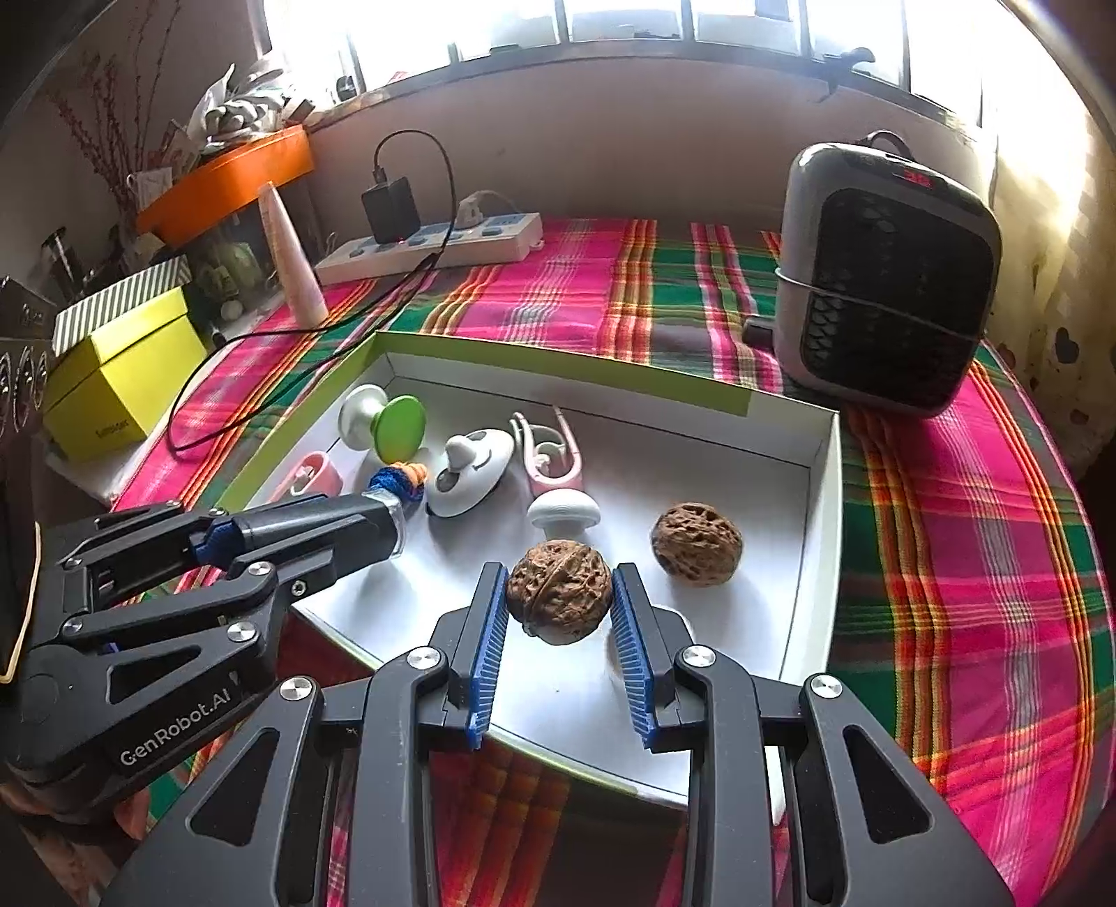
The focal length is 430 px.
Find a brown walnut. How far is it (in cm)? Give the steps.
Pixel: (559, 590)
Edges: (539, 638), (580, 542)
Size in the image = √((580 - 539)² + (638 - 542)²) = 104 px
Real size ≈ 2.8 cm
Distance = focal length × real size / size in the image = 430 × 2.8 / 104 = 11.6 cm
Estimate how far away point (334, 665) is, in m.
0.140
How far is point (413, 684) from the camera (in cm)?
7.1
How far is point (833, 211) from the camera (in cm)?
12.9
